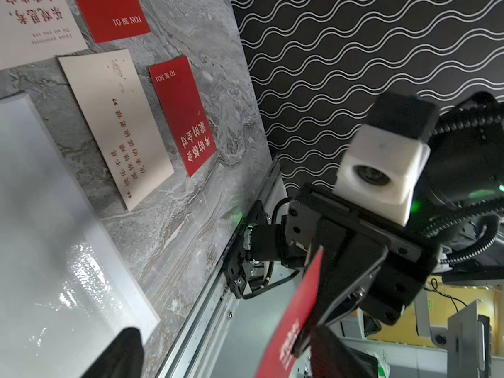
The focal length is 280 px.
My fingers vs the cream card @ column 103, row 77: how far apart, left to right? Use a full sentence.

For the fingers to line up with the cream card @ column 103, row 77, the hand should shift 4.9 inches to the left.

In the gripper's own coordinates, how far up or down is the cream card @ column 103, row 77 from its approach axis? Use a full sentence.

In the gripper's own frame, the vertical correction needed to align with the cream card @ column 103, row 77 is 2.1 inches up.

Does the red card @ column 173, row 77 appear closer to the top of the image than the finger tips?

Yes.

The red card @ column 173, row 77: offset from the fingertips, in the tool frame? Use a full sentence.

In the end effector's own frame, reaching the red card @ column 173, row 77 takes a move of 3.0 inches to the left, 1.6 inches up and 13.3 inches forward.

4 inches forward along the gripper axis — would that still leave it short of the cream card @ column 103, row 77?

Yes

